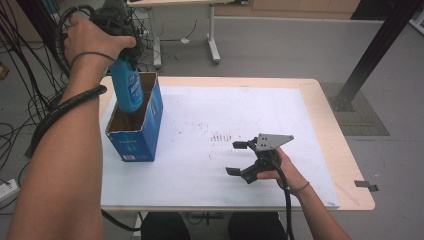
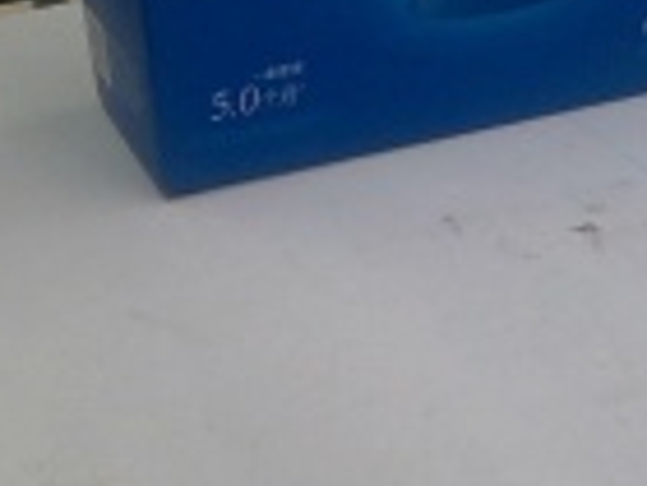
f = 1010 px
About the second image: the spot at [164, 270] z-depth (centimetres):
35.0
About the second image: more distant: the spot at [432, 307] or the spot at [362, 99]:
spot at [362, 99]
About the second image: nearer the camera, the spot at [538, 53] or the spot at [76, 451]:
spot at [76, 451]
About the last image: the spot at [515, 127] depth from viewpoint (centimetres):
42.5
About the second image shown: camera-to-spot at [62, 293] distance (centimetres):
34.3
